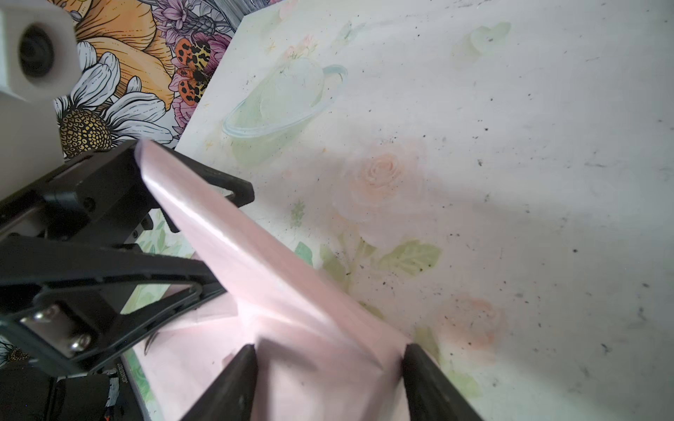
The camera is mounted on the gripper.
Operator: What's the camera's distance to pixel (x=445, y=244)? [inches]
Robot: 7.6 in
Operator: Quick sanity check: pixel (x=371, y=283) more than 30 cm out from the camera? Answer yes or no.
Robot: no
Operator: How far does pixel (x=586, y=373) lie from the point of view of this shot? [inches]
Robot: 5.3 in
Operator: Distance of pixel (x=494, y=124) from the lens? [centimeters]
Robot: 20.4 cm
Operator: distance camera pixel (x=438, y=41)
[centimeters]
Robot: 26.3 cm
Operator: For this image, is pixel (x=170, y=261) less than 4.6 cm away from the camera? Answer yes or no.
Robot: no
